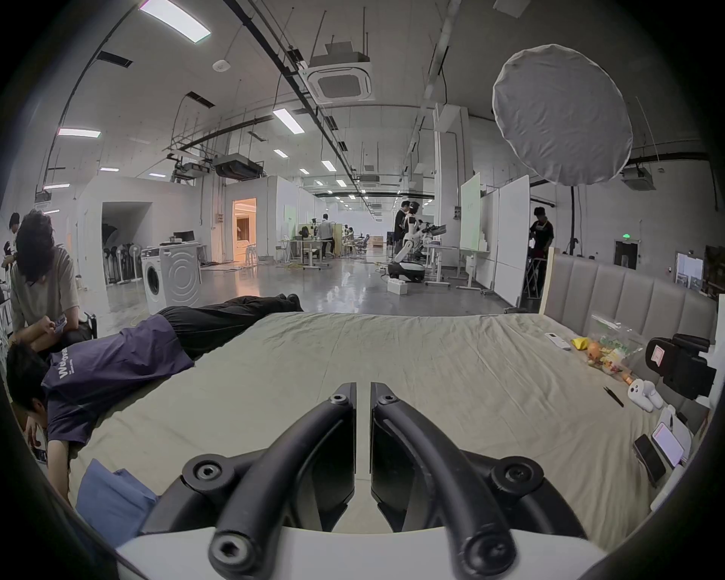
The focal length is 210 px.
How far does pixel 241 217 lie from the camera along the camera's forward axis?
649.1 centimetres

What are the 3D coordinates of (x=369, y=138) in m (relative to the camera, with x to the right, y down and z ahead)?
(0.242, -5.221, 6.196)

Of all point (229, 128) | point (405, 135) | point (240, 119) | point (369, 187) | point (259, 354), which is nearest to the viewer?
point (259, 354)

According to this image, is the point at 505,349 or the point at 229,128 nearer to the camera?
the point at 505,349

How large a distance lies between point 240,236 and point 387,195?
17.325 ft

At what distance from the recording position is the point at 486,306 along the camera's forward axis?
269.1cm

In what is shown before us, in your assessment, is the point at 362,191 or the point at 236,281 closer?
the point at 236,281

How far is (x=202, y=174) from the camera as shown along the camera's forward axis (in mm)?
5235

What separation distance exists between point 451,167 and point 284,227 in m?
5.538

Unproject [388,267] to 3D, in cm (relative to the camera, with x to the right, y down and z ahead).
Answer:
(49.2, -43.8, 404.9)

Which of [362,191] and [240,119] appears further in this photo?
[362,191]

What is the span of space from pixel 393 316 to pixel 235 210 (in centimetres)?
764.3

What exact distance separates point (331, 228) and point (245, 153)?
403.8 cm

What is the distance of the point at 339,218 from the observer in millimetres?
6994

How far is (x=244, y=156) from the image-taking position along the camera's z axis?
507.3 cm

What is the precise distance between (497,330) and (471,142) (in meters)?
6.608

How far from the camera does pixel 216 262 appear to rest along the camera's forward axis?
20.092ft

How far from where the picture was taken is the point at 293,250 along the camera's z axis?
6.607m

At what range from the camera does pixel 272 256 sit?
6.566 metres

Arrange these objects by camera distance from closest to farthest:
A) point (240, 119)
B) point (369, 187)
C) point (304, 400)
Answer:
point (304, 400)
point (240, 119)
point (369, 187)

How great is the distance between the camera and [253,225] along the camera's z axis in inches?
261.81

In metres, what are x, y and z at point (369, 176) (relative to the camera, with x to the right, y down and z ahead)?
(0.251, -4.058, 6.972)

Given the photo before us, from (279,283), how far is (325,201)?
4395mm
